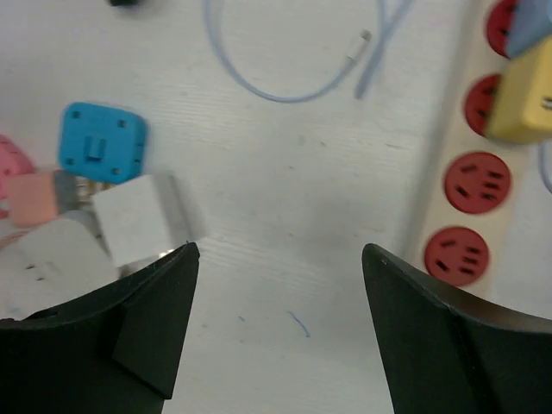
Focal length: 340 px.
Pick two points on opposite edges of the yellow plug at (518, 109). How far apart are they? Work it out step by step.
Physical size ≈ 4.2 cm
Edges: (518, 57), (518, 142)
Size in the image = 142 − 57 = 85 px
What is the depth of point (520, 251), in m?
0.220
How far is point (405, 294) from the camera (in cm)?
9.9
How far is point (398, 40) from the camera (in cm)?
22.3
